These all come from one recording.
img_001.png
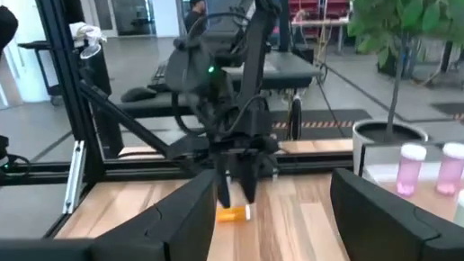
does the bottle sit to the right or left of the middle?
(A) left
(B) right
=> B
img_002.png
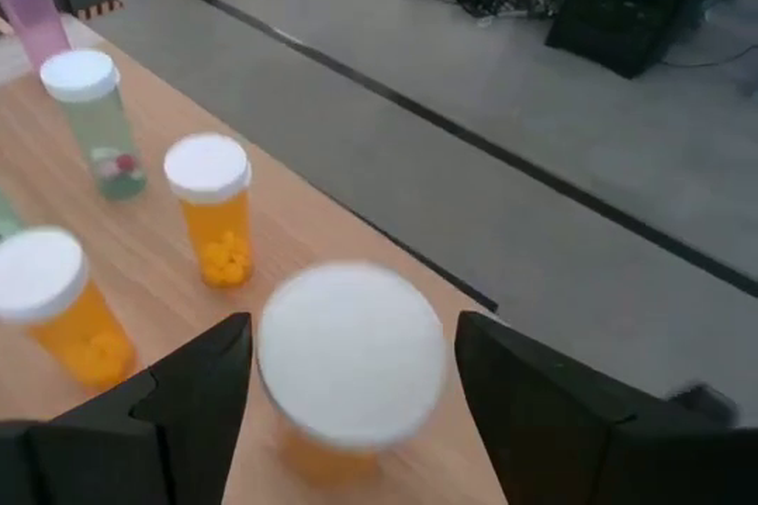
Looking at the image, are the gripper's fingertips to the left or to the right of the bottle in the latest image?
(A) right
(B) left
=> A
